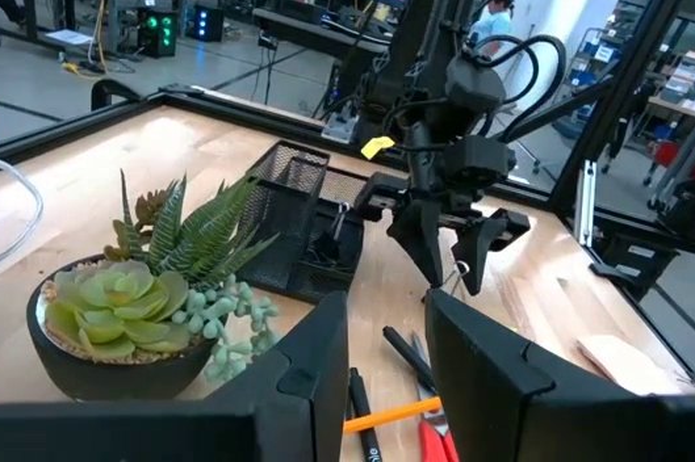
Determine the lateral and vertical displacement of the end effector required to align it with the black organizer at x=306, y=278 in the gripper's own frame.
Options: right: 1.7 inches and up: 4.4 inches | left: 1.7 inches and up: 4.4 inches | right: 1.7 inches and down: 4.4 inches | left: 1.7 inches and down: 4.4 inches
left: 1.7 inches and down: 4.4 inches

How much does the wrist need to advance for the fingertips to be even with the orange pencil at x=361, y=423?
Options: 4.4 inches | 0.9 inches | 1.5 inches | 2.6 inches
4.4 inches

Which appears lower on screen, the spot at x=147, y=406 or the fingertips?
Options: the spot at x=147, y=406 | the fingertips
the spot at x=147, y=406

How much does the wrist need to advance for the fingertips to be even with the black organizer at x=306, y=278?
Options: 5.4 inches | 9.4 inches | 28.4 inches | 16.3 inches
9.4 inches

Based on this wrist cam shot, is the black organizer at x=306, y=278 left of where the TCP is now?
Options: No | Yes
Yes

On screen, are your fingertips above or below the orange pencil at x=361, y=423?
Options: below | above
above

